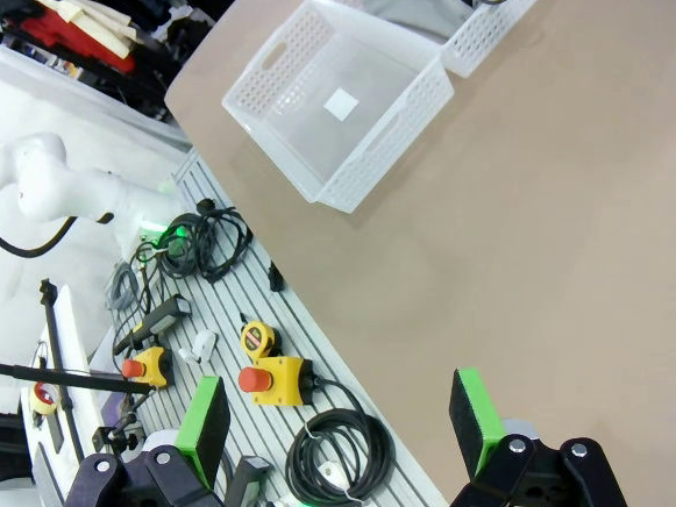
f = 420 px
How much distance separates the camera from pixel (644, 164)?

It's 32.0 cm away.

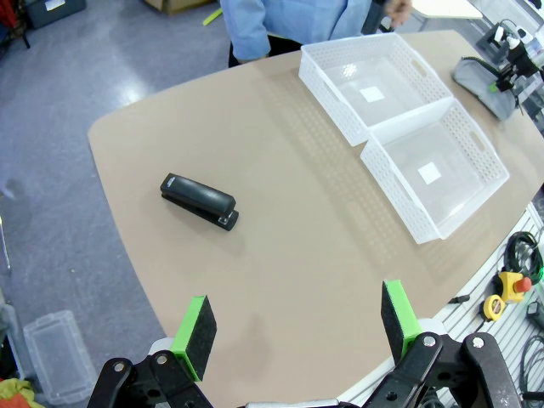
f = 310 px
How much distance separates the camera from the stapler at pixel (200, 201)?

It's 40.7 cm away.

